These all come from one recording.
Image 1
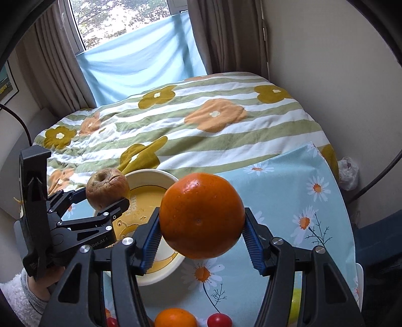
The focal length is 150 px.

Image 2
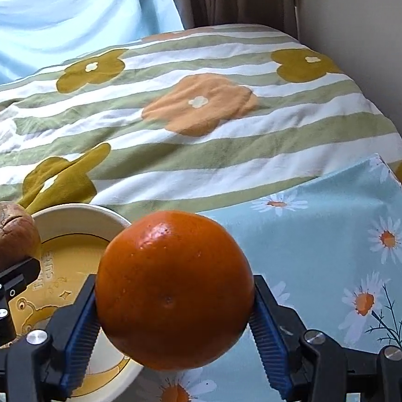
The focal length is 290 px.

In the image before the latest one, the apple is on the left.
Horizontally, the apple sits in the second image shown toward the left.
